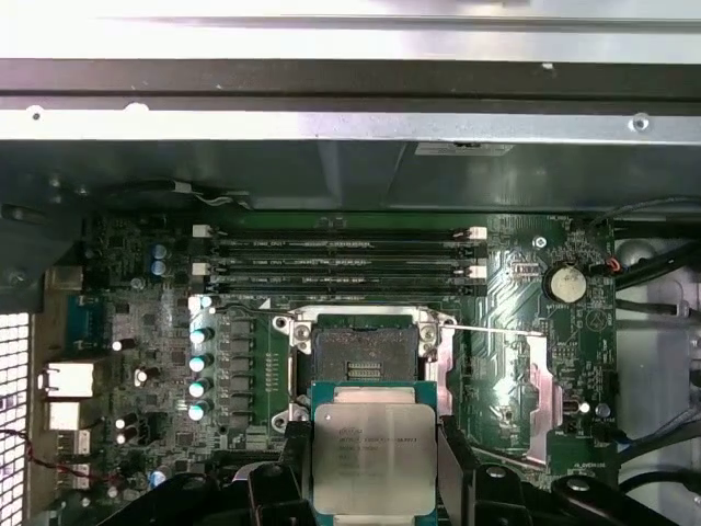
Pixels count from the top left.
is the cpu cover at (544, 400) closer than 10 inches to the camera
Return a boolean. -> true
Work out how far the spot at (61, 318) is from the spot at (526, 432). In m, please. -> ~0.261 metres
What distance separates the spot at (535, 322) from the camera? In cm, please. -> ~24.5 centimetres
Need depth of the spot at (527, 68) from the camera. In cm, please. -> ~9.7 centimetres
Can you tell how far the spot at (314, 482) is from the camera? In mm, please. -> ~150 millimetres
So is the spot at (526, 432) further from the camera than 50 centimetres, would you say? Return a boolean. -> false
